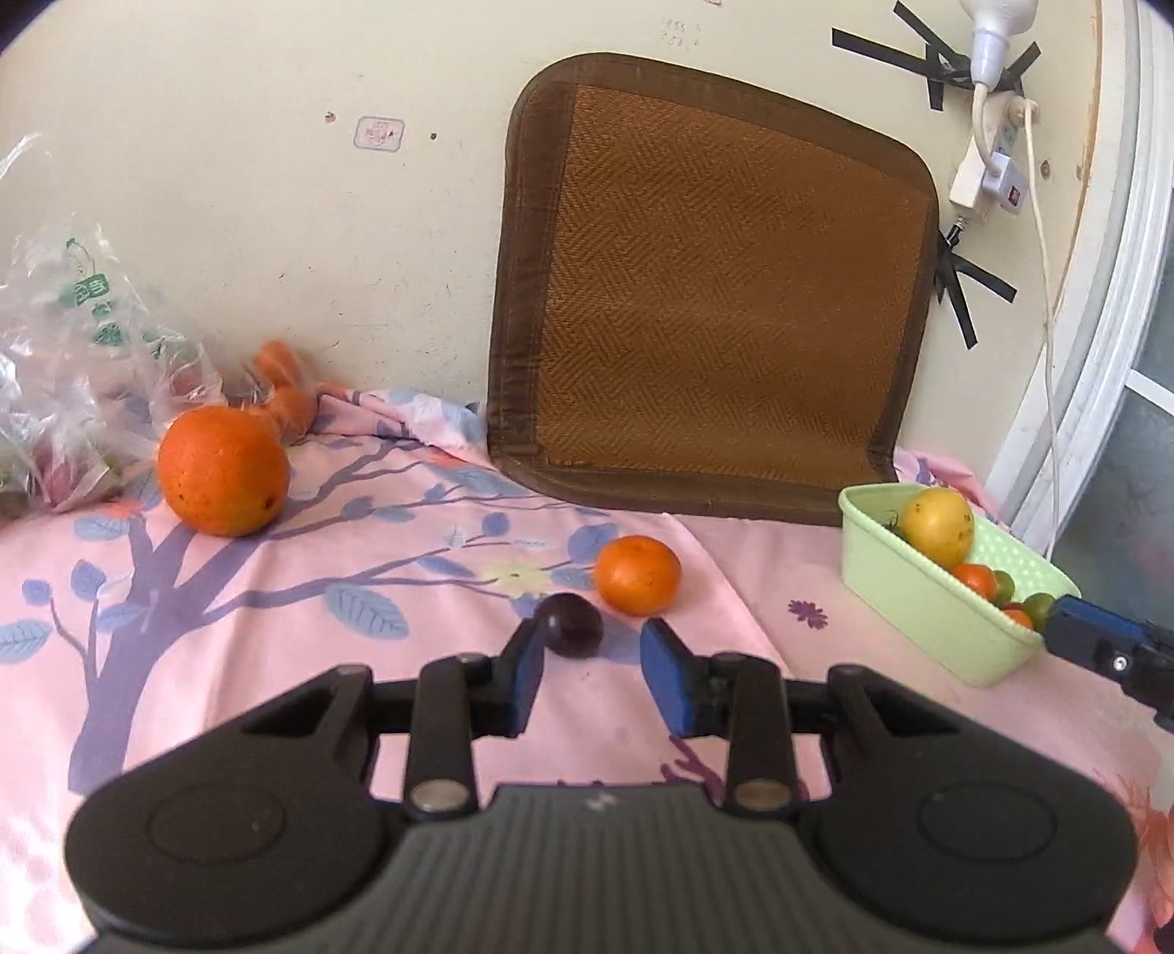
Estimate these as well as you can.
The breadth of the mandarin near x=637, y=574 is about 0.042 metres.
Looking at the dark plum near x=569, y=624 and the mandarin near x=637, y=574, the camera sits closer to the dark plum.
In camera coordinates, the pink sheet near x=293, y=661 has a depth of 0.179 metres.
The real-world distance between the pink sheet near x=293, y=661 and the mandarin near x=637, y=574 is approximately 0.153 metres.
